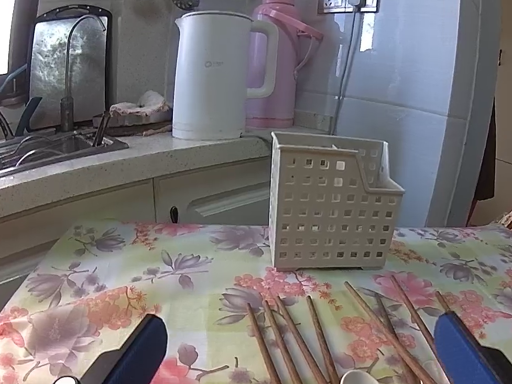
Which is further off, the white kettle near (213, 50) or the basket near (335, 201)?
white kettle

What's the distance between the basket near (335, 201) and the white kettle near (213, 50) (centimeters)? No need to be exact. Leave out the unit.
39

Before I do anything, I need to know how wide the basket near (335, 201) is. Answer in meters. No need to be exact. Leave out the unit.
0.15

